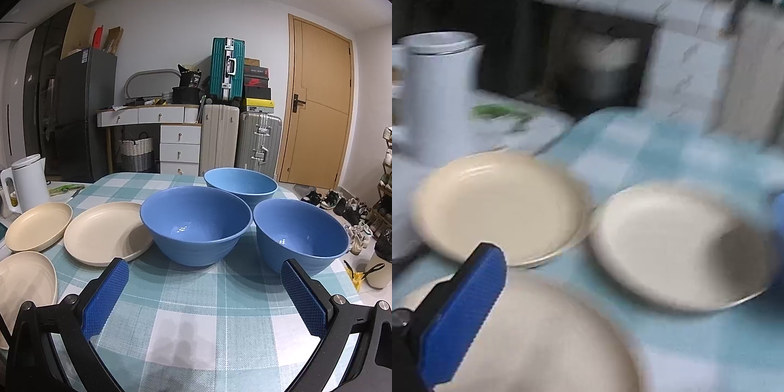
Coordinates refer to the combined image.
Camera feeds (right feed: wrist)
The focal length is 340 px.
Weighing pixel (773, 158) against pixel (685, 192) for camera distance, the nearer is pixel (685, 192).
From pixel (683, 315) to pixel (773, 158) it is 46.1 centimetres.
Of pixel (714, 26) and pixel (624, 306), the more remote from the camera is pixel (714, 26).
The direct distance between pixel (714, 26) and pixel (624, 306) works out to 141.1 centimetres.
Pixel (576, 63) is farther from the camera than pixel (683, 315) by 135.6 centimetres.
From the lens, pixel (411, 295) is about 24.5 centimetres away.
